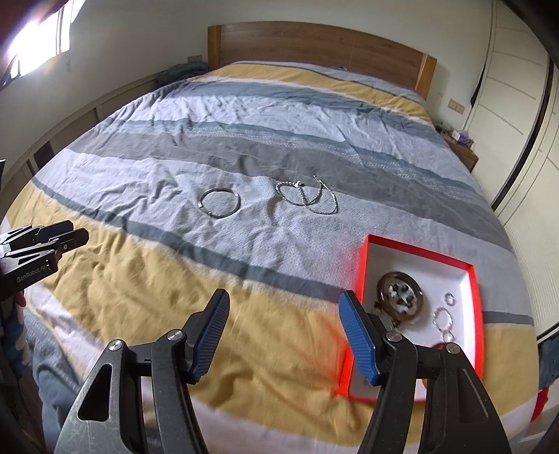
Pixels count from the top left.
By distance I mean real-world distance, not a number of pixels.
Please determine how far apart the spot at pixel (x=347, y=124) and the spot at pixel (x=271, y=253) are. Roughly is fine. approximately 60 centimetres
Hey, which is nearer the camera, the spot at pixel (x=271, y=253) or the spot at pixel (x=444, y=132)? the spot at pixel (x=271, y=253)
Report the point-to-point distance between the spot at pixel (x=280, y=223) and the spot at pixel (x=201, y=208). Roughly is fine. approximately 13 centimetres
How far is the spot at pixel (x=201, y=208) from where the picture was taken? Roughly is fine. approximately 34 centimetres
The spot at pixel (x=280, y=223) or the spot at pixel (x=347, y=124), which one's closer? the spot at pixel (x=280, y=223)
The spot at pixel (x=444, y=132) and the spot at pixel (x=147, y=87): distance? Roughly is fine. approximately 255 centimetres
the spot at pixel (x=181, y=305) or the spot at pixel (x=147, y=87) nearer to camera the spot at pixel (x=181, y=305)
